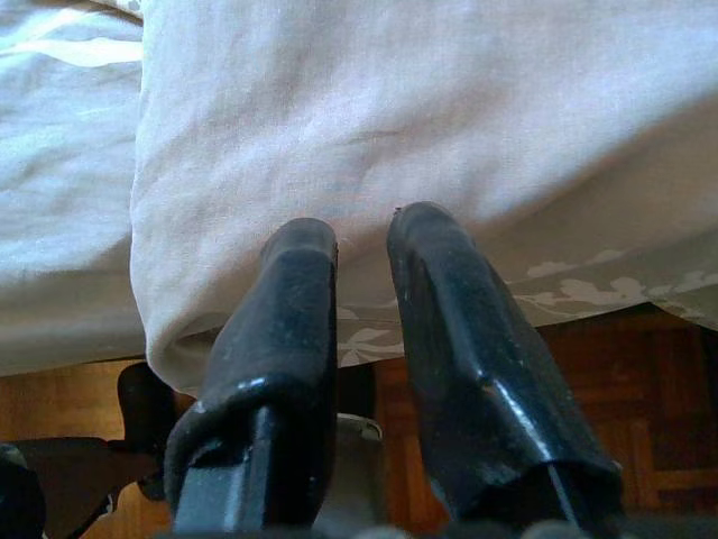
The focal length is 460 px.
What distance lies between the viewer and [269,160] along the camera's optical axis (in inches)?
4.94

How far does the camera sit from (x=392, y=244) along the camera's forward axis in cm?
11.0

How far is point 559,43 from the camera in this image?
0.388 feet

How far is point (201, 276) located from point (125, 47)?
7.65 inches

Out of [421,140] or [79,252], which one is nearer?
[421,140]

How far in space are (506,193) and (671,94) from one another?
0.150 ft

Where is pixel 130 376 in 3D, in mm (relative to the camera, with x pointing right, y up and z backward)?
(-339, -170, -672)

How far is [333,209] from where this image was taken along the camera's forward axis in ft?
0.406

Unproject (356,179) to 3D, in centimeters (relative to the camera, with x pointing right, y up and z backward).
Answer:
(0.0, 2.4, -12.3)

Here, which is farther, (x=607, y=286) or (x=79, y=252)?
(x=79, y=252)

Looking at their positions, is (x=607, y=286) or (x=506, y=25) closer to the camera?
(x=506, y=25)

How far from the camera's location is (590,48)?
0.383ft

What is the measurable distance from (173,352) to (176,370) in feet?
0.055

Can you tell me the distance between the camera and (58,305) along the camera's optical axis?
26.9 cm

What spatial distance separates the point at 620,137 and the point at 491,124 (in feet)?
0.107

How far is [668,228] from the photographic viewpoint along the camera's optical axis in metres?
0.136

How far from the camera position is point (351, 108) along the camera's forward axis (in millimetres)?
122

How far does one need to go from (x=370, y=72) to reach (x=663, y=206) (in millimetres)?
94

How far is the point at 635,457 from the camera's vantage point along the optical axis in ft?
2.221

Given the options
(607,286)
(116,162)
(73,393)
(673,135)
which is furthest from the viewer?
(73,393)

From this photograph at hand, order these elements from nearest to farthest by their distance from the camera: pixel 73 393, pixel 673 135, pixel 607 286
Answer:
pixel 673 135, pixel 607 286, pixel 73 393

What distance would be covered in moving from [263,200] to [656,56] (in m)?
0.109

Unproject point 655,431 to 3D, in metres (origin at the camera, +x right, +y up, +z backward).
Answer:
(0.463, -0.257, -0.676)
